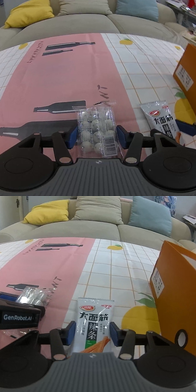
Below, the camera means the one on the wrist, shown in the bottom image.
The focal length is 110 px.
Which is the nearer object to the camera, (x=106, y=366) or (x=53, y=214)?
(x=106, y=366)

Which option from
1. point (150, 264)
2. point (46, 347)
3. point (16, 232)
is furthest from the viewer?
point (16, 232)

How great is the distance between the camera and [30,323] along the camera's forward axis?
89mm

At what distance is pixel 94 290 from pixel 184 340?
179mm

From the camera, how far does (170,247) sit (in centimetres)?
16.1

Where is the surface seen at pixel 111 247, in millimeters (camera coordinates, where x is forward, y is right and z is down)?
(407, 54, -177)

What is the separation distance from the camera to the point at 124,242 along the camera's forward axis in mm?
473

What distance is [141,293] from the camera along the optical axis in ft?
0.76

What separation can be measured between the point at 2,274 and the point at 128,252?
432mm

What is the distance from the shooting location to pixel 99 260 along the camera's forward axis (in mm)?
317

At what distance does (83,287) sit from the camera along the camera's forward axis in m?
0.23

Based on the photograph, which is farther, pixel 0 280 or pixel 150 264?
pixel 150 264

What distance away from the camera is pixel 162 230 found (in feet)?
2.69

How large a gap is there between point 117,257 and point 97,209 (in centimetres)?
77.2

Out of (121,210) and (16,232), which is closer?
(16,232)

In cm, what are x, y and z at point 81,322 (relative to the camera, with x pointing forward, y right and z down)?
(14.2, -2.1, 3.6)

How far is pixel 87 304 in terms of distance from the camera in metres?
0.16

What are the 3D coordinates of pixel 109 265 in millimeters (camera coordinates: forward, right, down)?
(303, 33, -78)

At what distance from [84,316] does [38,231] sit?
0.74 meters

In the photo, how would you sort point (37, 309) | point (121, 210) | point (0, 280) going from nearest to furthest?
point (37, 309)
point (0, 280)
point (121, 210)

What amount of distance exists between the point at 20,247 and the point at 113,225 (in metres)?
0.68

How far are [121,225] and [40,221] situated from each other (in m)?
0.70

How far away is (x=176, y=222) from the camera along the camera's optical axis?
2.875 ft
